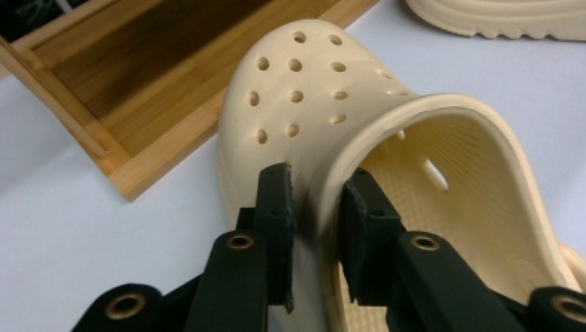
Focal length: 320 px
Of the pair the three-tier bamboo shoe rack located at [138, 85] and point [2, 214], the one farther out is the three-tier bamboo shoe rack located at [138, 85].
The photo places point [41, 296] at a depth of 17 cm.
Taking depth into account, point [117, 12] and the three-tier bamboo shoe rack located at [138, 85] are 12 cm apart.
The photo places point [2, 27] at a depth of 122 cm.
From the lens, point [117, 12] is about 31 cm away.
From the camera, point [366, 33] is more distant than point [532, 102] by 5 cm.
